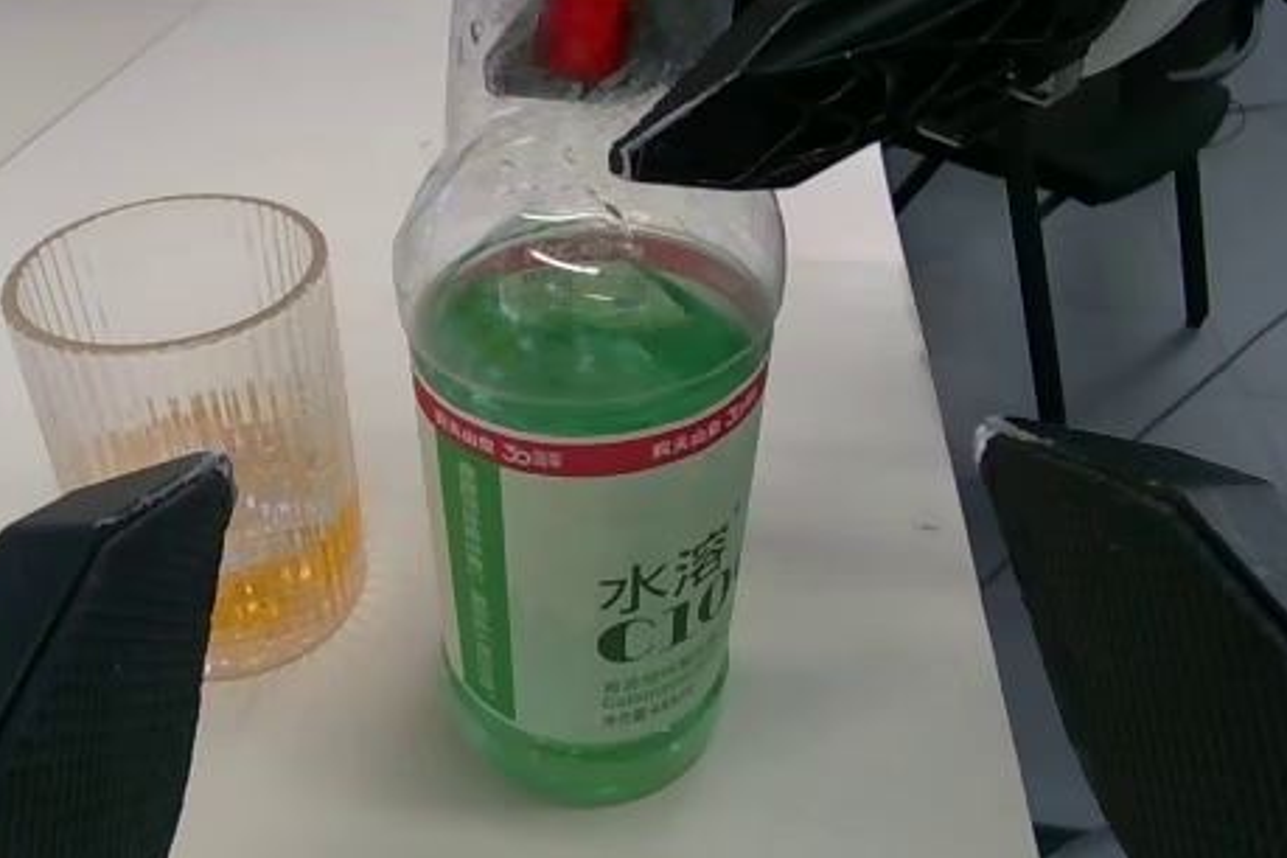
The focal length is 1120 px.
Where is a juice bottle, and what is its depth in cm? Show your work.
Location: (556, 309)
Edge pixels: (396, 252), (783, 252)
Size in the image = 783 - 396 = 387 px
Actual size ~ 6.2 cm
Distance = focal length * actual size / size in the image = 1120 * 6.2 / 387 = 17.9 cm
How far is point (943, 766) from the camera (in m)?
0.239
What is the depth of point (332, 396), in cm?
25.3
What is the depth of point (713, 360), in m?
0.176
